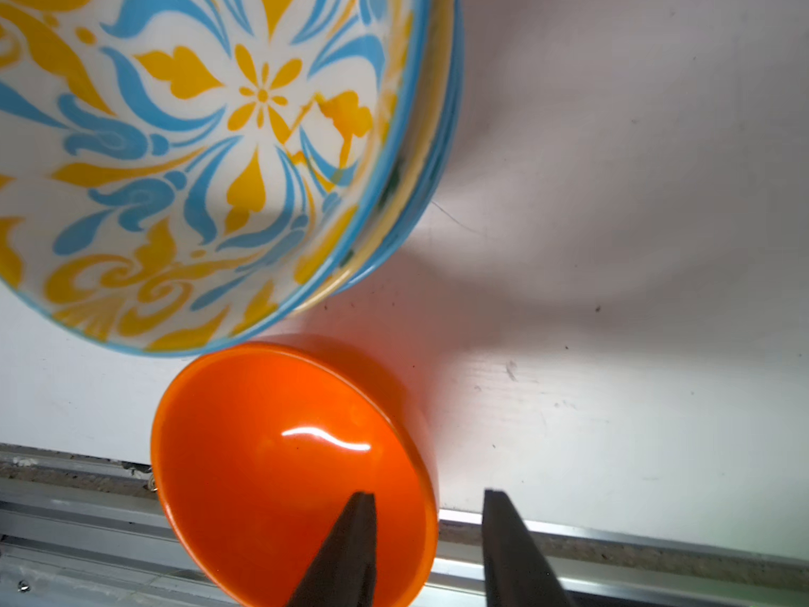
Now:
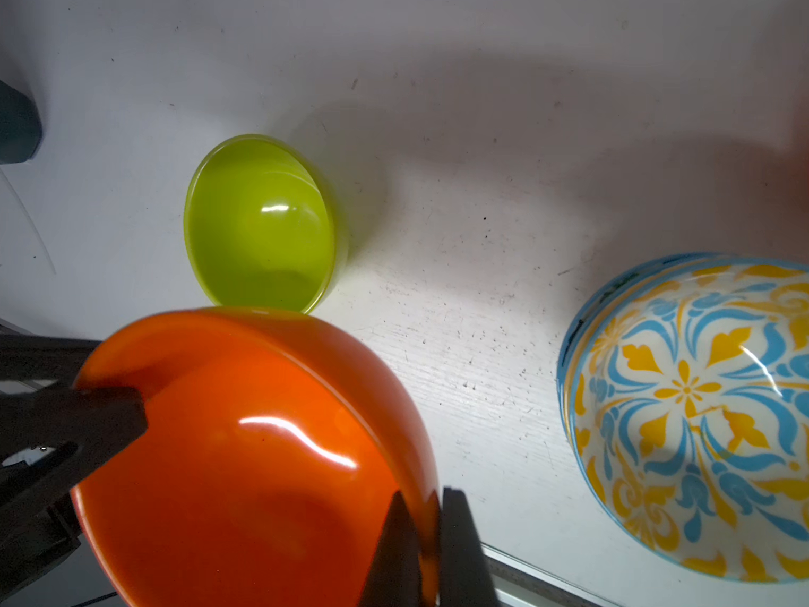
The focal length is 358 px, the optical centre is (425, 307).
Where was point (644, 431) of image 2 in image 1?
[233, 196]
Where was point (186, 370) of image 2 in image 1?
moved
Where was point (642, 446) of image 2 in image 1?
[231, 220]
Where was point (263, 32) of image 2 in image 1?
out of view
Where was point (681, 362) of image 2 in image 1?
[238, 50]
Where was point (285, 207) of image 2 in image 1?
out of view
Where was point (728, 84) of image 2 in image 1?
out of view
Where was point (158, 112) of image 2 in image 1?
out of view
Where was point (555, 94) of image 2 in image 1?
out of view
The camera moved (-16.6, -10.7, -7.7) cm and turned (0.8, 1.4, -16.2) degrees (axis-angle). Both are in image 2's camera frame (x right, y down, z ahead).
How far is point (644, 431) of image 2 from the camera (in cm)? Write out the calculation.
In image 1: (233, 196)
Lens distortion: small
Without the rotation = (233, 196) rotated by (-0.8, -1.4, 16.2) degrees = (261, 149)
Parallax in x = 261 - 644 = -383 px
Pixels from centre = 261 - 425 = -164 px
Depth = (focal length * move right - pixels from centre * move ahead) / parallax = (358 * (-16.6) - (-164) * (-7.7)) / (-383) = (-5942.8 - 1262.8) / (-383) = -7205.6 / (-383) = 18.8 cm
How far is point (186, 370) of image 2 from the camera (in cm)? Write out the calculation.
In image 1: it moved, so can't triangulate
Estimated depth ≈ 10.5 cm
